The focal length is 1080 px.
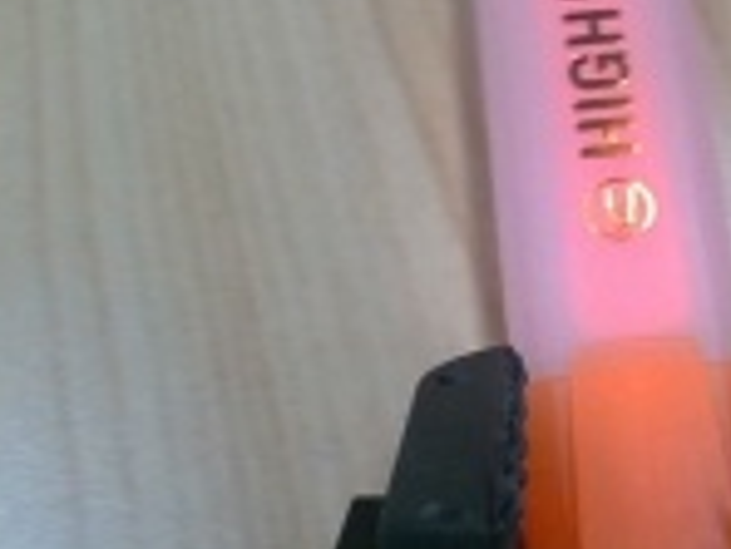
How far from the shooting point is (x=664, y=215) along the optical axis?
0.094 metres

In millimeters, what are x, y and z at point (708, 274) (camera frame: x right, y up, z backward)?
(30, 0, -92)

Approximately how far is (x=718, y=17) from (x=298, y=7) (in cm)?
5.3

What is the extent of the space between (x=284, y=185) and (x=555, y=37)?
42 millimetres

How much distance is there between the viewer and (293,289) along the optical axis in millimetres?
127

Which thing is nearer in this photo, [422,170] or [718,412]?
[718,412]

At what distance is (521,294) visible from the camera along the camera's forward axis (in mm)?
97

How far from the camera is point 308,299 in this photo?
0.413ft

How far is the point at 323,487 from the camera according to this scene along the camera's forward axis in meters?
0.116

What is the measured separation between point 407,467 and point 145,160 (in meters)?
0.074

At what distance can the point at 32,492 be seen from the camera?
12.2 centimetres

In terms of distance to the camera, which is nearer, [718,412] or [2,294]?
[718,412]

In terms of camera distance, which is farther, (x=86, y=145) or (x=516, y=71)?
(x=86, y=145)

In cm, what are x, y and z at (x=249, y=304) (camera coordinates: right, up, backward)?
(-1.3, -0.4, -12.7)

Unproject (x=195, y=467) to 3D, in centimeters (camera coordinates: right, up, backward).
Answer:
(-1.8, -2.1, -12.0)

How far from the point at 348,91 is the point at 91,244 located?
1.40 inches

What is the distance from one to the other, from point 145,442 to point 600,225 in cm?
5.7

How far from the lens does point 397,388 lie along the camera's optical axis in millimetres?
119

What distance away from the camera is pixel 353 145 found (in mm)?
134

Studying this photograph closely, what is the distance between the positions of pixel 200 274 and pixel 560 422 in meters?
0.057

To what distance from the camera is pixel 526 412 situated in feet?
0.284
